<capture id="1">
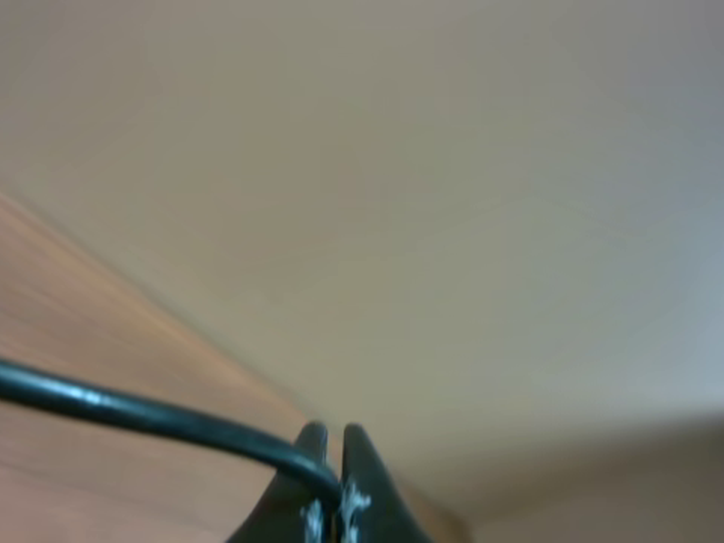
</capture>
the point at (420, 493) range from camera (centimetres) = 106.1
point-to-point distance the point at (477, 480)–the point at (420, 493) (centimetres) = 13.8
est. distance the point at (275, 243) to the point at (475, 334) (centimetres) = 35.0
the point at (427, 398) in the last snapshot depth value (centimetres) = 85.1
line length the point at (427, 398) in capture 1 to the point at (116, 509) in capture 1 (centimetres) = 53.6
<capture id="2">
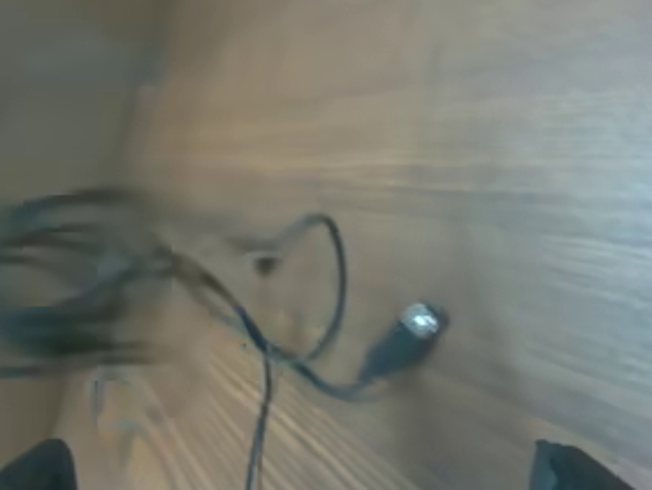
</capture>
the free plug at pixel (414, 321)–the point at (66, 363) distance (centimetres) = 73.1
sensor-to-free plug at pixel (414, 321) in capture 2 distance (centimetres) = 33.7
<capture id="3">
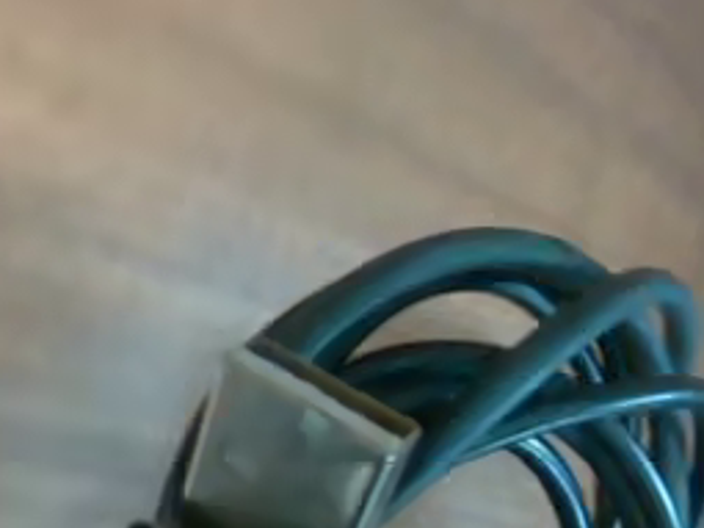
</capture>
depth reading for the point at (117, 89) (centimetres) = 25.2
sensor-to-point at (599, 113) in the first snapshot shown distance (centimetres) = 53.4
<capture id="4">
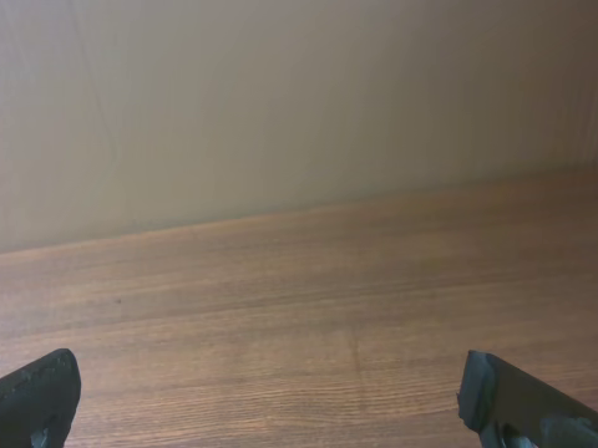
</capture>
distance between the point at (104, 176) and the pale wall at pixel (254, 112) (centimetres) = 24.7
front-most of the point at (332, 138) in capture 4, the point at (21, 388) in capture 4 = point at (21, 388) in capture 4
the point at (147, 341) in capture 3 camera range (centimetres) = 25.8
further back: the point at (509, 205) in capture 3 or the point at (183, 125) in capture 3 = point at (509, 205) in capture 3
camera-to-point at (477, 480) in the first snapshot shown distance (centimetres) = 109.9
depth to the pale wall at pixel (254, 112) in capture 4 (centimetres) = 56.5
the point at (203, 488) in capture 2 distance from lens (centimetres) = 50.3
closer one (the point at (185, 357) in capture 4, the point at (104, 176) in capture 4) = point at (185, 357) in capture 4
